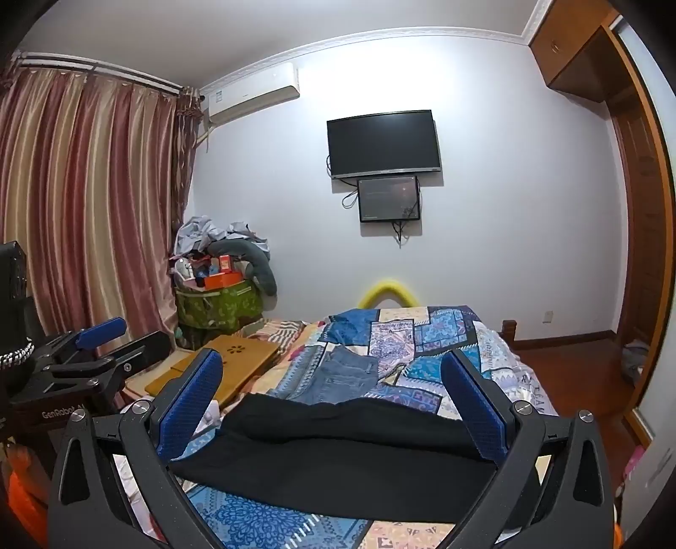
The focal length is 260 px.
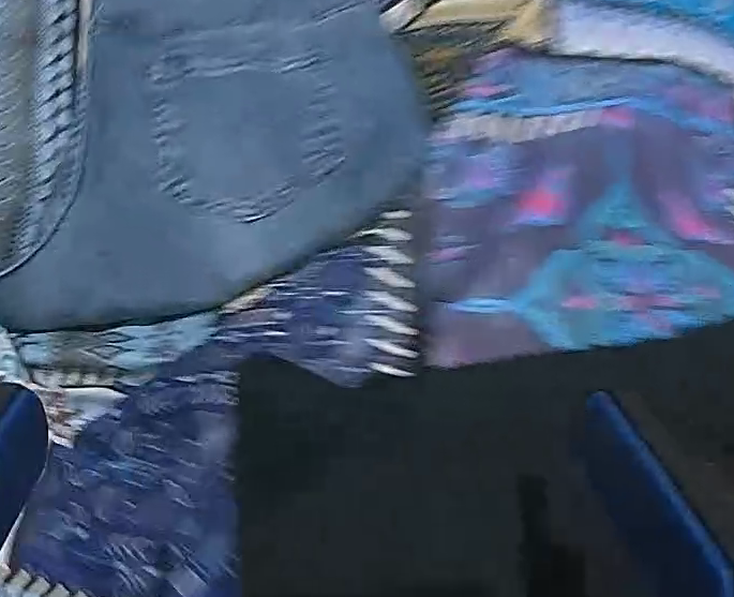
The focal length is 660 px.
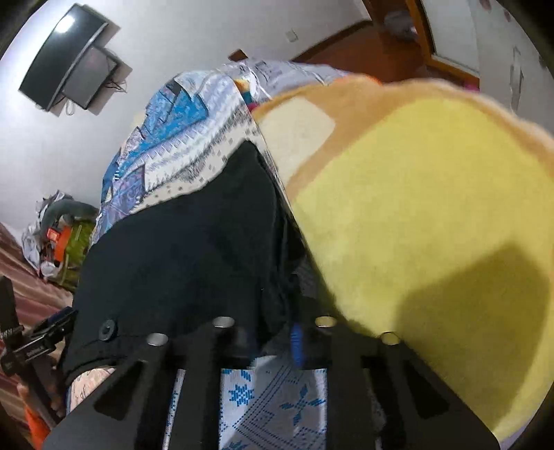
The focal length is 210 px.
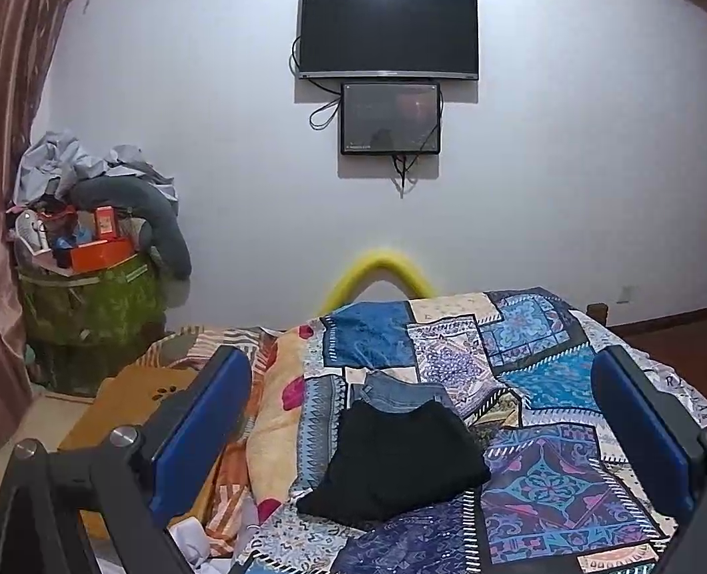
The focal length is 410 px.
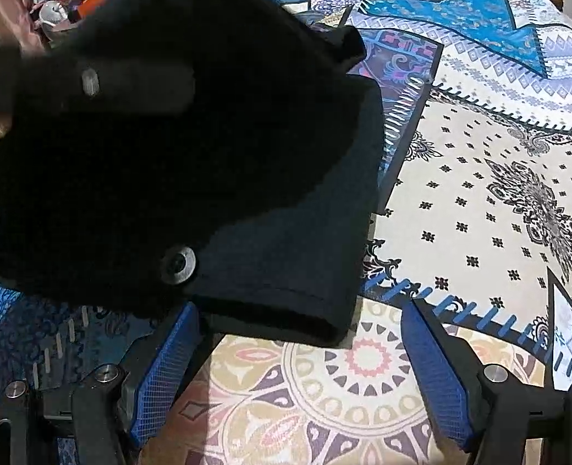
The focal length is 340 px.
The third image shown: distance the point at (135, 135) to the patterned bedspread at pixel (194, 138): 0.5 metres
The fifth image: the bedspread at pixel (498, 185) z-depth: 0.2 metres
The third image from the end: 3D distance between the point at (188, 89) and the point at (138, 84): 1.1 metres
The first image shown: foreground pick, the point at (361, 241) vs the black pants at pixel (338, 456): the black pants at pixel (338, 456)
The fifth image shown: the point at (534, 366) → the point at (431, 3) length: 0.5 metres
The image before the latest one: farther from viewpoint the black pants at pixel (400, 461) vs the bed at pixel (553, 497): the black pants
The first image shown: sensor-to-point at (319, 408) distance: 0.5 metres
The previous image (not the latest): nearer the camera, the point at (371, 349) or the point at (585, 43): the point at (371, 349)
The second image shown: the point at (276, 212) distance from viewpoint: 0.3 metres
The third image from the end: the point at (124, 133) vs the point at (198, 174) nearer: the point at (198, 174)
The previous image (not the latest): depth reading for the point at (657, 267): 1.8 metres
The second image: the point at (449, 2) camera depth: 0.4 metres
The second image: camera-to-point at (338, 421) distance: 0.2 metres
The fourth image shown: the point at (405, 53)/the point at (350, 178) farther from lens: the point at (350, 178)
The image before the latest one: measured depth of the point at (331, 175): 1.6 metres
